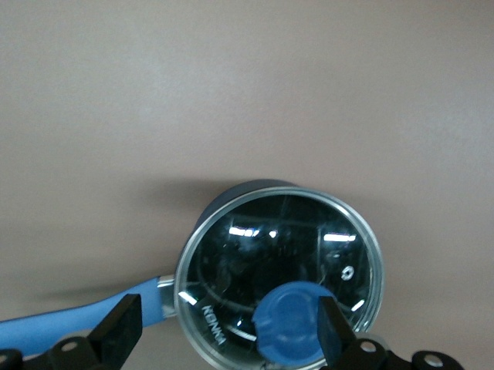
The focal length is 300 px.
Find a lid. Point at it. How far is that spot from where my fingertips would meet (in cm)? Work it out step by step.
Where the fingertips would meet: pixel (230, 301), depth ≈ 16.4 cm
Lid: pixel (275, 237), depth ≈ 23.6 cm
Ahead = object depth − fingertip depth = 23.6 − 16.4 = 7.2 cm
Right of the fingertips ≈ 3.1 cm
Down from the fingertips ≈ -2.4 cm
Total distance = √(ahead² + right² + down²) = √(7.2² + 3.1² + (-2.4)²) = 8.2 cm
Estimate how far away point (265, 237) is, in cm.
23.6
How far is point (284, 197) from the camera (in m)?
0.23
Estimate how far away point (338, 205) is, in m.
0.23
